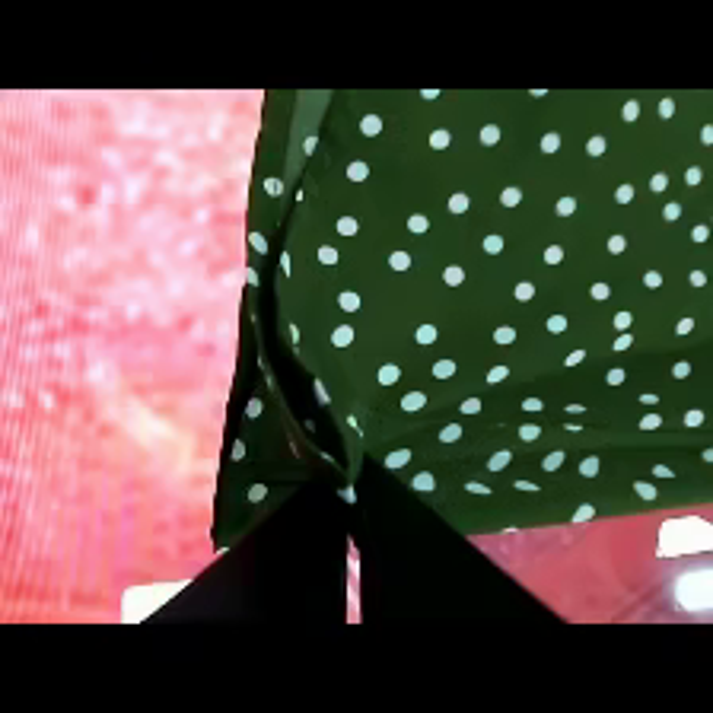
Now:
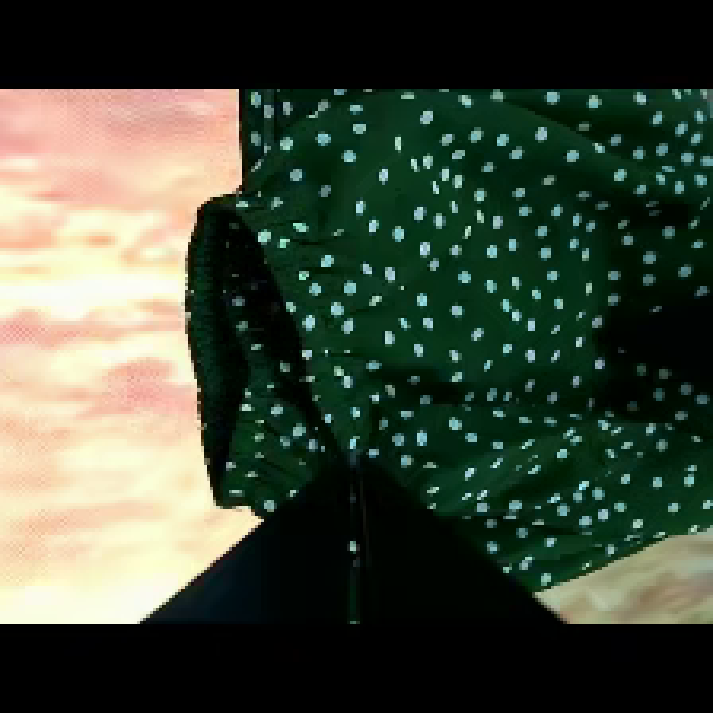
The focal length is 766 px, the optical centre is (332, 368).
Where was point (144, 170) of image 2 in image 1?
out of view
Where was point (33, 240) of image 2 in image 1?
out of view
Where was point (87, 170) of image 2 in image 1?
out of view
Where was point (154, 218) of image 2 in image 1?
out of view
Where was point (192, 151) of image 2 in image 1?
out of view
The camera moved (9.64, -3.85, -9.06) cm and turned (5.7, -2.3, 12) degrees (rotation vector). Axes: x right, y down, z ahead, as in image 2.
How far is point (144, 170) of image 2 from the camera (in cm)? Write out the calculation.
In image 1: out of view, so can't triangulate
Estimated depth ≈ 27.4 cm
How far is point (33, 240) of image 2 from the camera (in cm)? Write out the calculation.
In image 1: out of view, so can't triangulate
Estimated depth ≈ 26.5 cm
